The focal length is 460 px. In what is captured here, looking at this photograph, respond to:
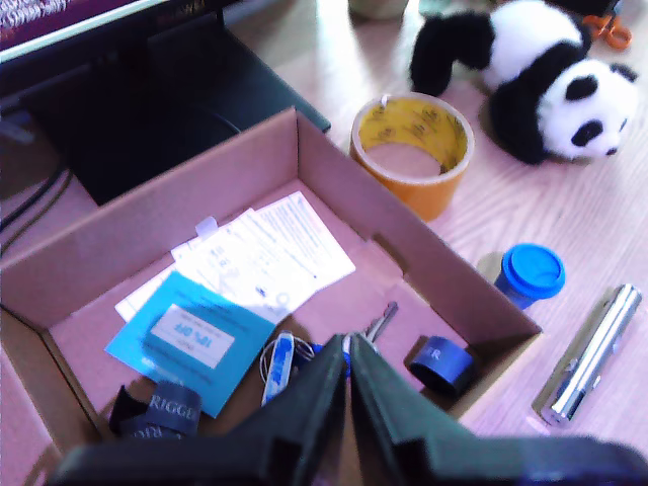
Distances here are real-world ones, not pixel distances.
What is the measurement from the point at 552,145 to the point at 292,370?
0.26m

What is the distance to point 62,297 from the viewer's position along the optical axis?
26.4 cm

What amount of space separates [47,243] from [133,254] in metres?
0.05

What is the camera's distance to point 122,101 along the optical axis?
1.202 ft

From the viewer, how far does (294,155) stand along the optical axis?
1.047 feet

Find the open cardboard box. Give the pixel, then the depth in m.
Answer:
(425, 253), 0.271 m

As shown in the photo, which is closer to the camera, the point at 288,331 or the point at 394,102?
the point at 288,331

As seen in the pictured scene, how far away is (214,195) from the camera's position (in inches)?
11.52

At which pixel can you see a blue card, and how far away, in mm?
(187,334), 275 mm

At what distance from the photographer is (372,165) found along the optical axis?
297mm

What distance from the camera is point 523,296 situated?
0.894ft

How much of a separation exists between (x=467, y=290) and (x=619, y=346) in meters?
0.12

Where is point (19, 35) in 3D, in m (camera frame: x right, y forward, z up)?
(-0.149, 0.215, 0.102)

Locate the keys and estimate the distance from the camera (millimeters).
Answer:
(282, 360), 258 millimeters

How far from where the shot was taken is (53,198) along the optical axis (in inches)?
12.75

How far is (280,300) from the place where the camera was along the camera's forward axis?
29.2 cm

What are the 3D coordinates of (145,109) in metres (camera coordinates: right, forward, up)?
(-0.150, 0.364, 0.113)

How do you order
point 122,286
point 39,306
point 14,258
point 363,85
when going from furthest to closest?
1. point 363,85
2. point 122,286
3. point 39,306
4. point 14,258

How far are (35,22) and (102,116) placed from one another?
0.478 feet
